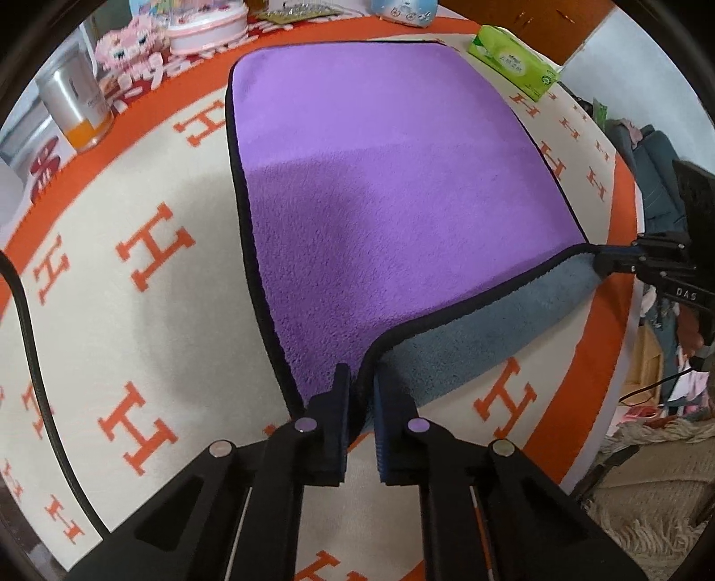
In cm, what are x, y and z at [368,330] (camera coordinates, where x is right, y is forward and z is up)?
(0.6, 14.1, -1.4)

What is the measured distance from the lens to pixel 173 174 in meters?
0.143

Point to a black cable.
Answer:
(29,342)

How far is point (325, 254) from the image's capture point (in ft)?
0.477

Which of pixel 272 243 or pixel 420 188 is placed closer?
pixel 272 243

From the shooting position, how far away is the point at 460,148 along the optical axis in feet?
0.608

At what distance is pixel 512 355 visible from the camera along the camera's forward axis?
161mm

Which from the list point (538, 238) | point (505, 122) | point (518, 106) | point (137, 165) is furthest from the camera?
point (518, 106)

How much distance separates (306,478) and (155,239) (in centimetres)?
15.6

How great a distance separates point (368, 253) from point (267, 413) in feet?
0.331

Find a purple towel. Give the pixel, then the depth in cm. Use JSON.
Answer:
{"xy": [384, 188], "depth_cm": 16.1}

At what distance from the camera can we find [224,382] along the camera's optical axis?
12.7 cm

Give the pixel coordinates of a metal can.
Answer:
(74, 104)

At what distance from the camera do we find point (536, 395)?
16.0cm

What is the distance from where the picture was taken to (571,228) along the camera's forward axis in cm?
19.8

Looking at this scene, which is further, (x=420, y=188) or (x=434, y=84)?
(x=434, y=84)

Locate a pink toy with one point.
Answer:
(133, 48)

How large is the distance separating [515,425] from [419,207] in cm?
16.1

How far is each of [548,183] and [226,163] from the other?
28.3 centimetres

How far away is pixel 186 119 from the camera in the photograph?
0.154 m

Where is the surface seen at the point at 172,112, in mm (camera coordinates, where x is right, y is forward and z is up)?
(-157, 153, 163)
